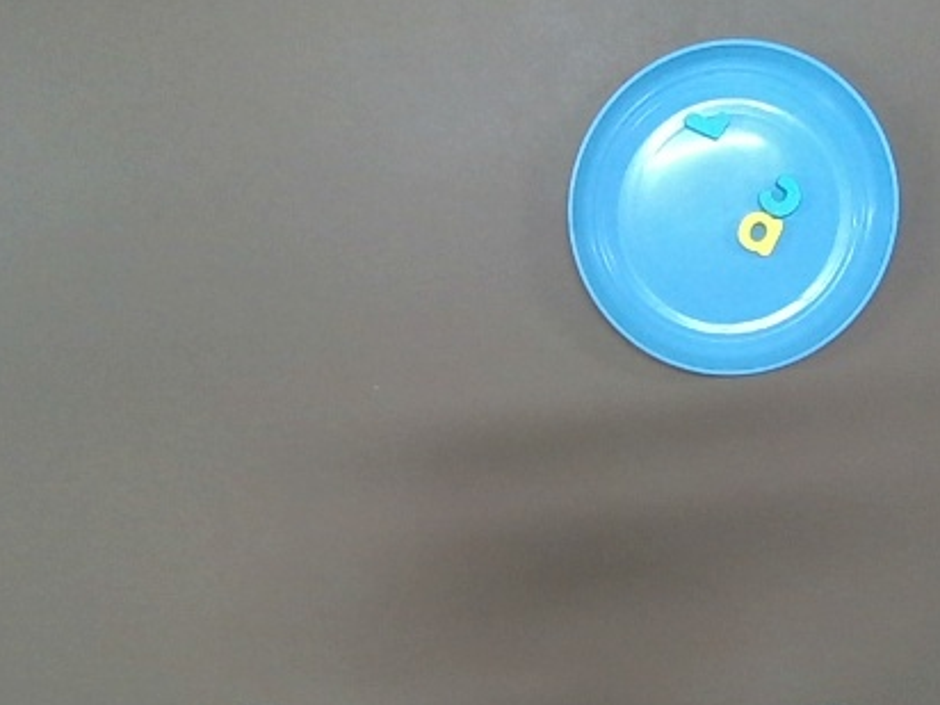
To fit around the blue plate, the fingers should spread 19.6 centimetres.
In camera coordinates, the blue plate has a depth of 54.3 centimetres.
